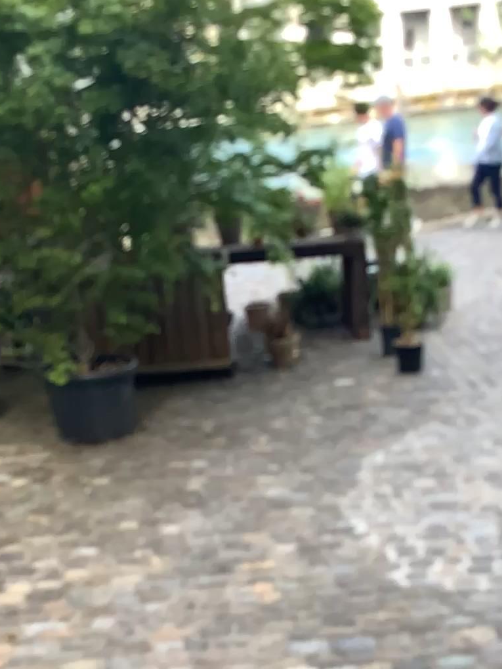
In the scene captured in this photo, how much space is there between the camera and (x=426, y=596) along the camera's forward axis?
3.35 meters

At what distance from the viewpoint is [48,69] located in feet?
15.7

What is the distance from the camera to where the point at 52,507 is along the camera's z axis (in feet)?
14.7

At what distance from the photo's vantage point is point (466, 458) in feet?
15.3

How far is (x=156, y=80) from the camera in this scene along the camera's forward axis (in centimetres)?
506

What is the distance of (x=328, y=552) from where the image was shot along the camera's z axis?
149 inches

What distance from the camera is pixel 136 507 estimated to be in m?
4.41
